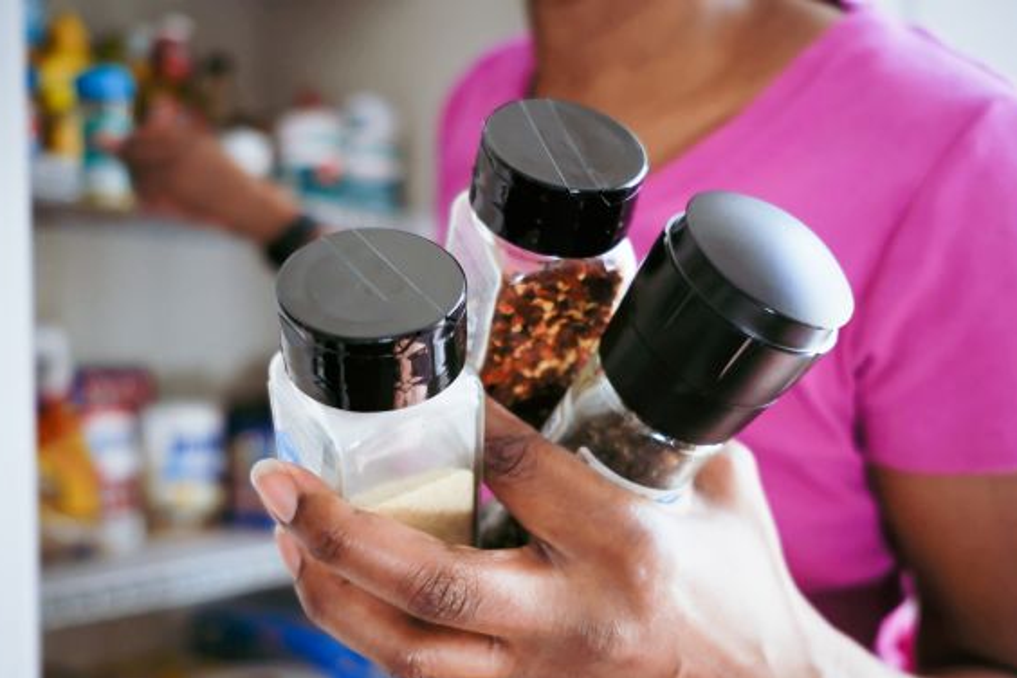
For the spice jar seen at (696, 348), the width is 46 millimetres.
